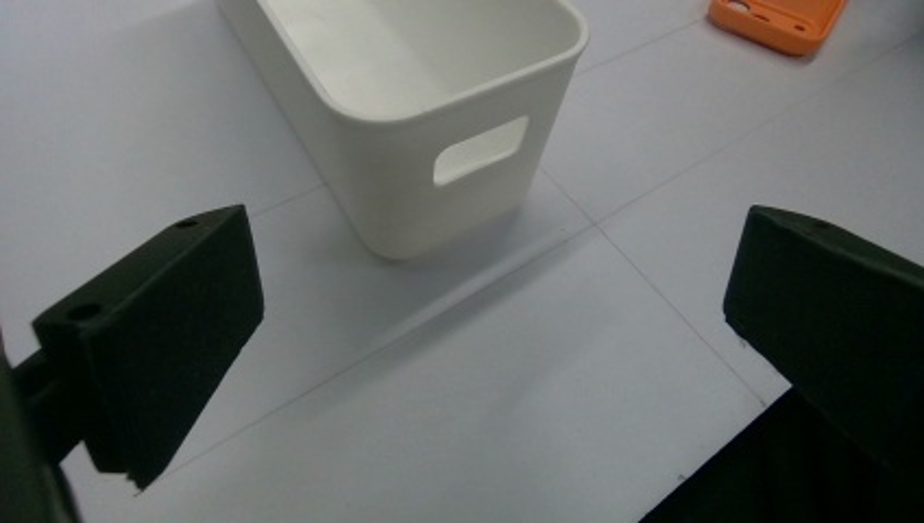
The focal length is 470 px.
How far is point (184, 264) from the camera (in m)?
0.067
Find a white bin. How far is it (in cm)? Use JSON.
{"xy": [419, 83], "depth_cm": 28.0}
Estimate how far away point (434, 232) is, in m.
0.208
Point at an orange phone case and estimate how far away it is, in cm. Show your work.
Pixel: (787, 25)
Edge pixels: (722, 28), (831, 28)
Span in the image = 831 - 722 = 109 px
Physical span ≈ 7.4 cm
Distance from the camera = focal length · physical span / span in the image = 470 · 7.4 / 109 = 31.9 cm
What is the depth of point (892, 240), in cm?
24.0
